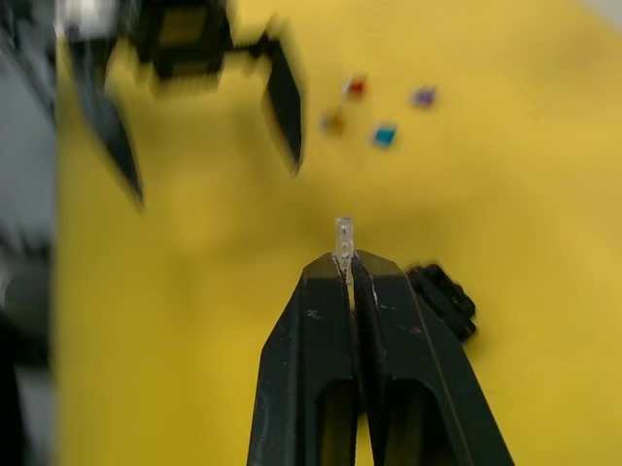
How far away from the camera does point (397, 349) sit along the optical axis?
0.062m

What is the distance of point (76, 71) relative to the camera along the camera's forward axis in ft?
0.551

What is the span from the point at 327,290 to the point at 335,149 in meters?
0.233

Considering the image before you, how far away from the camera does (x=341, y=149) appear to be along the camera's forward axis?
293mm

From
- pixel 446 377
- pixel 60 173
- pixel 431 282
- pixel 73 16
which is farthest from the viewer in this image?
pixel 60 173

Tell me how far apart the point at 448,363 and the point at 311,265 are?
35mm

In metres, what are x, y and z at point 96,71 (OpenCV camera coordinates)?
(-0.095, -0.071, 0.169)

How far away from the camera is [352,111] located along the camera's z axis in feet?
1.035

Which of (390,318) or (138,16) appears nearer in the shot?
(390,318)

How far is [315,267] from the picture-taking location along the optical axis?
8.4 centimetres

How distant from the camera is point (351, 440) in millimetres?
61

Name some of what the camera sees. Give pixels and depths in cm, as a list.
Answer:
- pale grey fuse [342, 236]: 10.4 cm

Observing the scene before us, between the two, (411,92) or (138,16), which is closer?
(138,16)

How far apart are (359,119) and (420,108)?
0.054m

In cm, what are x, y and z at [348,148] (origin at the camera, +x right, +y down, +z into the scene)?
(2.9, -6.4, 29.3)

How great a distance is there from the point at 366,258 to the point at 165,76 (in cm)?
15.8

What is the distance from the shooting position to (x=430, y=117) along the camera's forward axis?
1.018 ft

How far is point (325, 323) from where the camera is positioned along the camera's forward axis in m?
0.065
